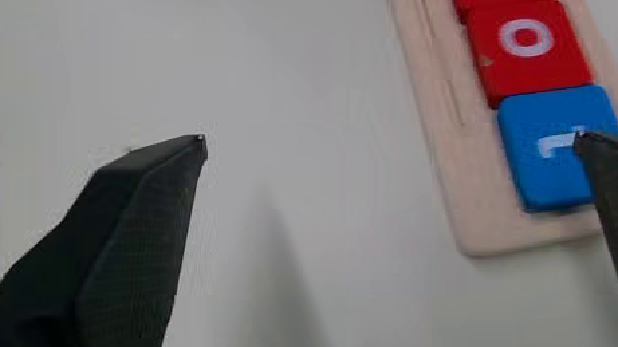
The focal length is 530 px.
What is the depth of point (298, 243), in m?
0.151
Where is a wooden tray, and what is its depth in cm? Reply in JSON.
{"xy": [489, 221], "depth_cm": 15.1}
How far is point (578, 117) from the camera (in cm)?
15.5
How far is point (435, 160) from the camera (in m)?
0.161
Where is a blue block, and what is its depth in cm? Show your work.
Location: (540, 122)
Opposite edges: (552, 92), (577, 204)
Size in the image = √((577 - 552)² + (204 - 92)²) = 115 px
Actual size ≈ 3.3 cm
Distance from the camera = focal length · actual size / size in the image = 530 · 3.3 / 115 = 15.2 cm
